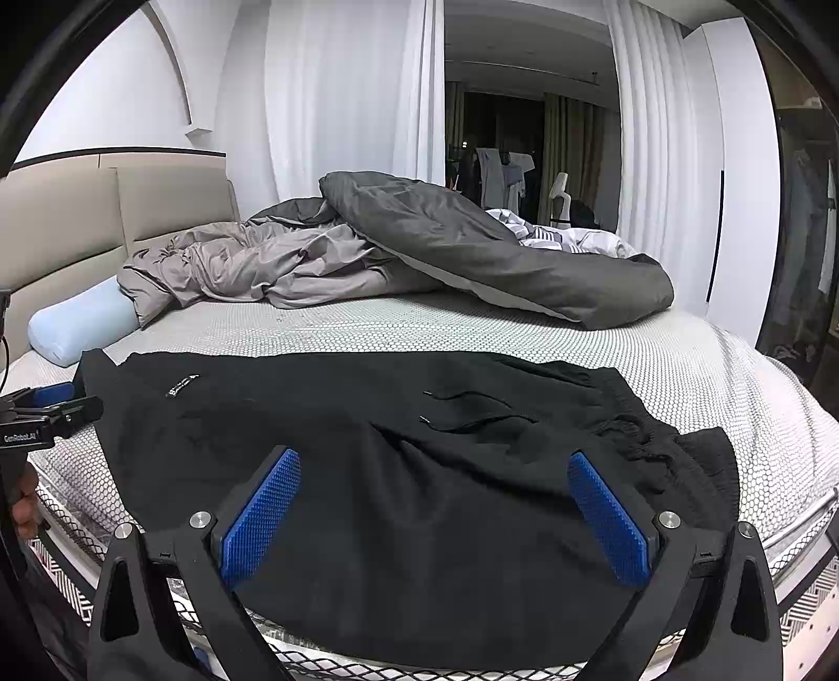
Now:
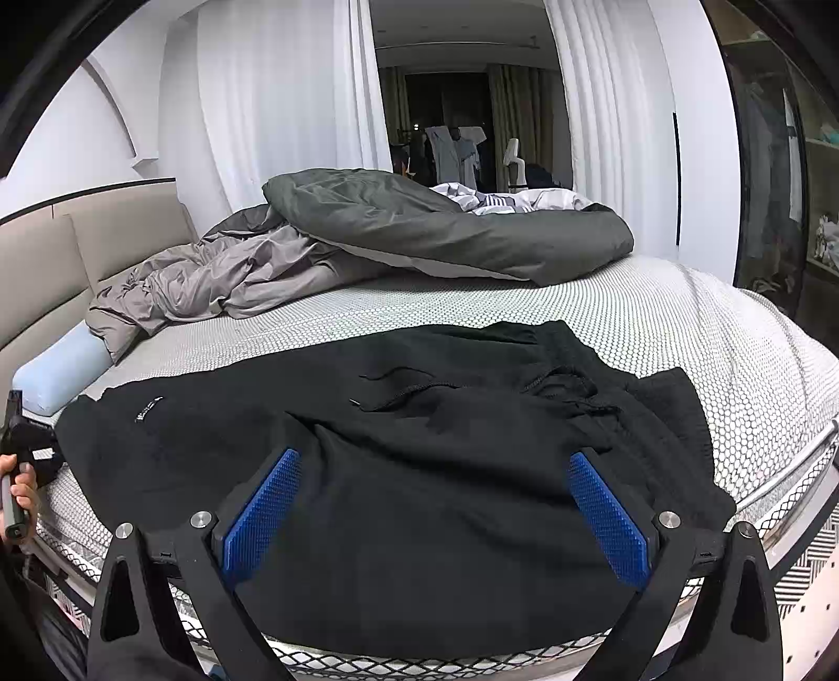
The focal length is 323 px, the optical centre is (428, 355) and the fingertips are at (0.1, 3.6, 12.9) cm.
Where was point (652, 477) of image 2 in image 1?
[693, 518]
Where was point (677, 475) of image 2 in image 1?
[711, 517]
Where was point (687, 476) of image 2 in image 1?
[720, 521]
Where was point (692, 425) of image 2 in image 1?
[727, 479]
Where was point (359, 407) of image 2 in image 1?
[430, 425]
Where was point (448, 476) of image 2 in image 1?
[531, 503]
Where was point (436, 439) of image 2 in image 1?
[524, 468]
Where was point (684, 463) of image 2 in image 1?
[717, 508]
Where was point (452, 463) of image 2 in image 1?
[540, 492]
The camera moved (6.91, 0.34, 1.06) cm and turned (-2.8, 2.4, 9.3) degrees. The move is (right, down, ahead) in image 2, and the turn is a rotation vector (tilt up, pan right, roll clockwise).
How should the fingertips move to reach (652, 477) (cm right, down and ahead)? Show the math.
Match in image 1: (693, 518)
Lens distortion: too large to triangulate
Depth by eye ≈ 16.3 cm
Right of the camera ≈ 14.8 cm
Down from the camera ≈ 8.0 cm
From the fingertips = (right, down, depth) − fingertips = (14.8, 8.0, 16.3) − (0.1, 3.6, 12.9) = (14.7, 4.4, 3.4) cm
Between the fingers? no
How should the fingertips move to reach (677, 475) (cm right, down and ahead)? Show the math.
Match in image 1: (711, 517)
Lens distortion: too large to triangulate
Depth by eye ≈ 15.5 cm
Right of the camera ≈ 16.5 cm
Down from the camera ≈ 8.0 cm
From the fingertips = (right, down, depth) − fingertips = (16.5, 8.0, 15.5) − (0.1, 3.6, 12.9) = (16.4, 4.4, 2.6) cm
Between the fingers? no
